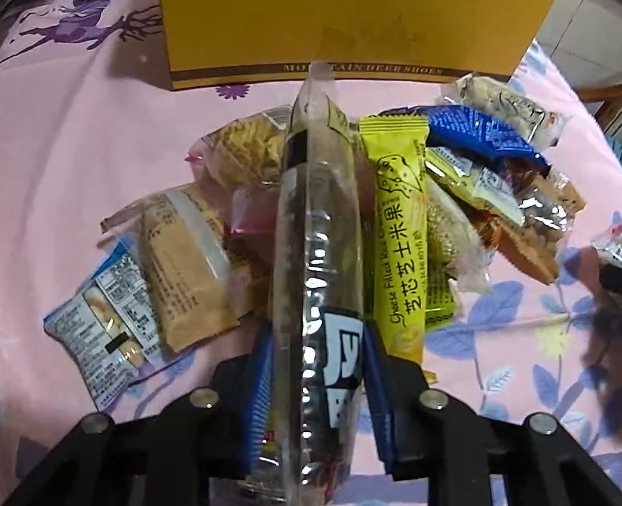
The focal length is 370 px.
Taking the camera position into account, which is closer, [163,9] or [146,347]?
[146,347]

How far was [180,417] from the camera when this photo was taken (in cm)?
7.0

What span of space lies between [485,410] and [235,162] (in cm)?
19.3

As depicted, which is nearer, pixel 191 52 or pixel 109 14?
pixel 191 52

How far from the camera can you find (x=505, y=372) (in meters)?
0.18

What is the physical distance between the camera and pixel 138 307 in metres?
0.16

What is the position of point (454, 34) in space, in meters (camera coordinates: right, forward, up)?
(0.120, 0.250, 0.180)

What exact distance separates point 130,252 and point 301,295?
0.12m

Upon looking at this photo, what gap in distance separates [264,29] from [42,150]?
189 millimetres

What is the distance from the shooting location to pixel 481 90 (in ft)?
0.79

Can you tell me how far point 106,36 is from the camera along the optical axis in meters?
0.29

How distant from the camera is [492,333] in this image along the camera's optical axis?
19.5 cm

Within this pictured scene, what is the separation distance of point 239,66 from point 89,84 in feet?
0.45

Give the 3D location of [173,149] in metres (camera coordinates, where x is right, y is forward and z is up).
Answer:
(-0.093, 0.228, 0.069)

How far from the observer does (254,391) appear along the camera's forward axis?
81 millimetres

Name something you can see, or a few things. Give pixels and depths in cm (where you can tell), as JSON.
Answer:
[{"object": "long clear snack packet", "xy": [316, 227]}, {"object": "open yellow shoe box", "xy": [347, 5], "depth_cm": 21.6}]

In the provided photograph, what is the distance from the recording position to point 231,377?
0.284 feet

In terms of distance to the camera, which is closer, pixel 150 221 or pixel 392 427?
pixel 392 427
